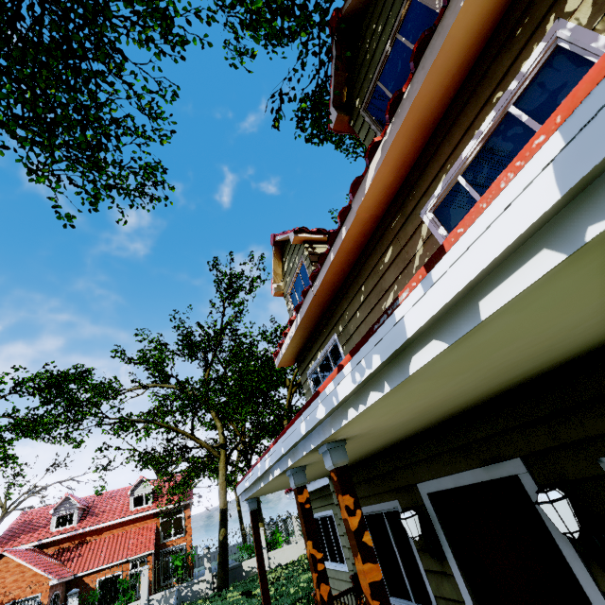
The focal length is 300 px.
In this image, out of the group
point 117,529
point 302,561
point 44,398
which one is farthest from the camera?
point 117,529

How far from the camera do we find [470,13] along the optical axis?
2.84m

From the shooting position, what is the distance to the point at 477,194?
3.27 m

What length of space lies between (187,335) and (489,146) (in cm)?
2053

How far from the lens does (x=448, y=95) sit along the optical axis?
3424mm

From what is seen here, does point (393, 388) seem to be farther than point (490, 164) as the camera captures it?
No

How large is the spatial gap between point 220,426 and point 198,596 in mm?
8858

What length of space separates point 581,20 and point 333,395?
11.5 ft

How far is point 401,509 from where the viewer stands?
4.57 m

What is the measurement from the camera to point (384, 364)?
1639mm

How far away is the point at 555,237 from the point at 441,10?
3.41 m

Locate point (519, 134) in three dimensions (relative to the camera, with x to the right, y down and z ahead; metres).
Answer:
(2.06, -1.60, 2.88)

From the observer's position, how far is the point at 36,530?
87.0ft

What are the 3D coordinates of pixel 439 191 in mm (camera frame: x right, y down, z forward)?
(1668, -1356, 3693)

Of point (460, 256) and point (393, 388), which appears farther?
point (393, 388)

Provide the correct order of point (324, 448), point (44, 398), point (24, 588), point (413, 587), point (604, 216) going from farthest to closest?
1. point (24, 588)
2. point (44, 398)
3. point (413, 587)
4. point (324, 448)
5. point (604, 216)

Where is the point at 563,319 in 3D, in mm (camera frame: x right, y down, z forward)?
(1227, 82, 1420)

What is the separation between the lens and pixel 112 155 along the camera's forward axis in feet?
36.8

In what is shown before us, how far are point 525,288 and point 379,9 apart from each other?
566cm

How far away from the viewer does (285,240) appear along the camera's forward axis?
28.9 feet

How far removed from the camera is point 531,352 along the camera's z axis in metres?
1.81

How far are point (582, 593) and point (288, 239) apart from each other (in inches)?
309

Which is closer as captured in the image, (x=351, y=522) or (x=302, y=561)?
(x=351, y=522)
